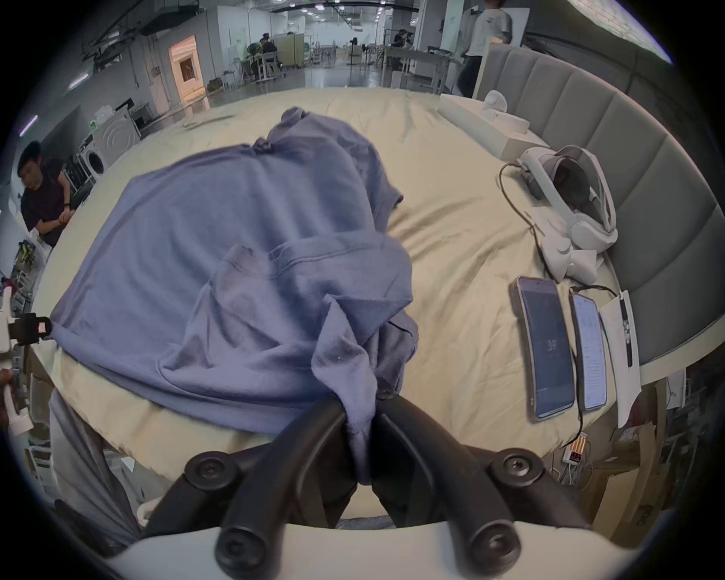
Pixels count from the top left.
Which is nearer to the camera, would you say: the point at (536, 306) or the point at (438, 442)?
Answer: point at (438, 442)
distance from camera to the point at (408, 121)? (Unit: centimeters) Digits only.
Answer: 40.8
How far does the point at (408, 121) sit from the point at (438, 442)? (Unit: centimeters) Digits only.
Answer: 58.5
